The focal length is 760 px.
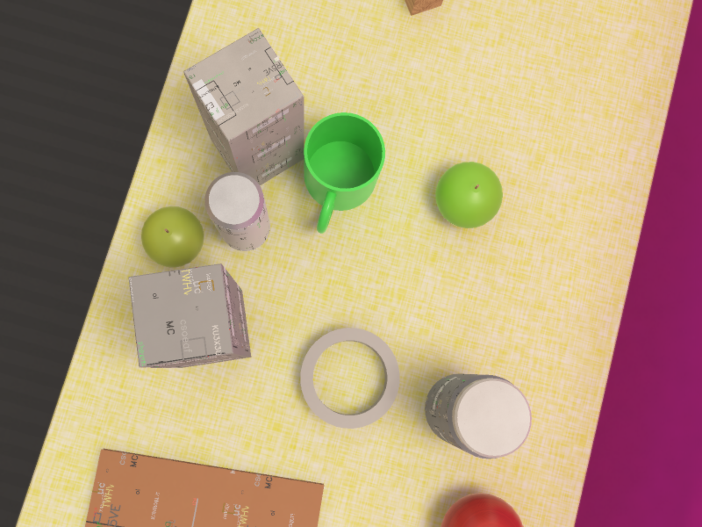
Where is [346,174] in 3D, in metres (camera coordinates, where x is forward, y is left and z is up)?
(0.820, 0.005, 0.097)

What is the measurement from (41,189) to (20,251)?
14.4cm

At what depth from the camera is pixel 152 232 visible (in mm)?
748

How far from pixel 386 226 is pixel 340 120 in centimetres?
13.0

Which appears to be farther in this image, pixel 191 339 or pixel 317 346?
pixel 317 346

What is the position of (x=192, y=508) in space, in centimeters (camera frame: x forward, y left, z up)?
(75.7, 15.9, -24.5)

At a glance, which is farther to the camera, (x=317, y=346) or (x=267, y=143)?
(x=317, y=346)

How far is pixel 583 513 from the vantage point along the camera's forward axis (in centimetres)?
105.1

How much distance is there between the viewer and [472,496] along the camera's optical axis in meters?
0.741

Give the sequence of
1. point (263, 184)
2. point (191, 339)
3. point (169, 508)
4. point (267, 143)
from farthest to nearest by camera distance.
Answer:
point (263, 184) → point (169, 508) → point (267, 143) → point (191, 339)

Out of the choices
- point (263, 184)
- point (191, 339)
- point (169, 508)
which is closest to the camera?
point (191, 339)

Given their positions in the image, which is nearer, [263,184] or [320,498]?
[320,498]

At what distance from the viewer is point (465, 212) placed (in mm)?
769

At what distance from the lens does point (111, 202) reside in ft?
5.490

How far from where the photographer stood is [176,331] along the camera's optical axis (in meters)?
0.587

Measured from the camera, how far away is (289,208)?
0.815 meters

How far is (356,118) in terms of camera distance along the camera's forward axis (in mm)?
743

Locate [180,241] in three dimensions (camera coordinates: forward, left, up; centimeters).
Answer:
(74.8, 16.9, 2.2)

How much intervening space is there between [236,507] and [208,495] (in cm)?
3.0

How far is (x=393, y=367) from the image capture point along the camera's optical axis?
2.542ft

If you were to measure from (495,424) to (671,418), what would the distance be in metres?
0.347

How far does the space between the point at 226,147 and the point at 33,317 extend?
1.128 meters

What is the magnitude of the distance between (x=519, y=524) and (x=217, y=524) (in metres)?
0.297
